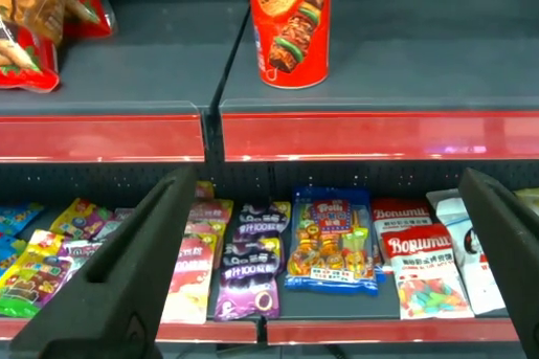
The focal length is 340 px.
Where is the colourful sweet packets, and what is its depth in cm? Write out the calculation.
Position in the image: (330, 241)
Endpoints: (292, 239), (372, 242)
Apparent span = √((372 - 292)² + (242 - 239)²) = 80 px
Real span ≈ 14.9 cm
Depth = focal length · real span / apparent span = 340 · 14.9 / 80 = 63.3 cm
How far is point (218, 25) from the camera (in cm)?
44.8
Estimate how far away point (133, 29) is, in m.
0.452
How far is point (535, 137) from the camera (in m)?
0.324
